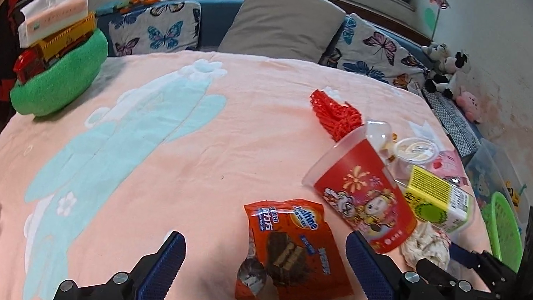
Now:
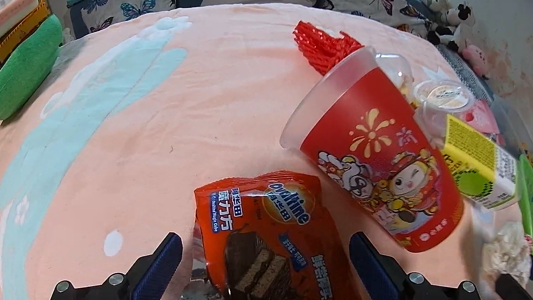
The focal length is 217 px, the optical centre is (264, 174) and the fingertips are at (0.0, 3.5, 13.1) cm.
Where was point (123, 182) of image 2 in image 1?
[181, 196]
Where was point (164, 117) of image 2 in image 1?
[214, 152]
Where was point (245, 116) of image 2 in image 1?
[274, 160]
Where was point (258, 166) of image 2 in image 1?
[283, 194]
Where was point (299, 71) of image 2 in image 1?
[312, 128]
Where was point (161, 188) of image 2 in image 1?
[215, 203]
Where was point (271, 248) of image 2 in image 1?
[294, 242]
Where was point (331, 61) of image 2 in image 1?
[337, 125]
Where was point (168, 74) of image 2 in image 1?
[213, 117]
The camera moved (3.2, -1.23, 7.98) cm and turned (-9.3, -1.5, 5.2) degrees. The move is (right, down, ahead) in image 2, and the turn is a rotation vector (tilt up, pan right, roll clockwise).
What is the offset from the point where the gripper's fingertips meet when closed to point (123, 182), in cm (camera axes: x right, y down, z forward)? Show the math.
Same point in image 1: (181, 196)
Lens distortion: too large to triangulate
Depth by eye ≈ 14.7 cm
Right of the camera ≈ -11.3 cm
Down from the camera ≈ 0.7 cm
Offset = (right, down, depth) - fingertips = (-11.3, 0.7, 14.7) - (0.0, 3.5, 13.1) = (-11.3, -2.8, 1.6) cm
If I closed now, would that point be between the fingertips? no
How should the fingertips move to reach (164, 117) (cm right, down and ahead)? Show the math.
Same point in image 1: (214, 152)
Lens distortion: too large to triangulate
Depth by eye ≈ 17.8 cm
Right of the camera ≈ -9.1 cm
Down from the camera ≈ -5.2 cm
Offset = (right, down, depth) - fingertips = (-9.1, -5.2, 17.8) - (0.0, 3.5, 13.1) = (-9.1, -8.7, 4.7) cm
If I closed now, would that point be between the fingertips? no
